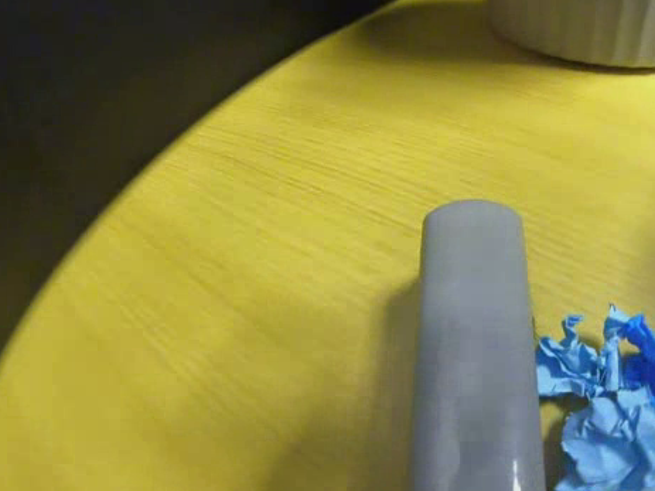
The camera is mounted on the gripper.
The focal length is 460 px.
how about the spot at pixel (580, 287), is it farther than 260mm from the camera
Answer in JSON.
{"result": false}

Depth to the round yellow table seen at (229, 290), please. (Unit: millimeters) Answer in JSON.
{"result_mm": 232}

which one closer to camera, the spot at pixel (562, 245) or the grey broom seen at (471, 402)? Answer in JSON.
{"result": "grey broom seen at (471, 402)"}

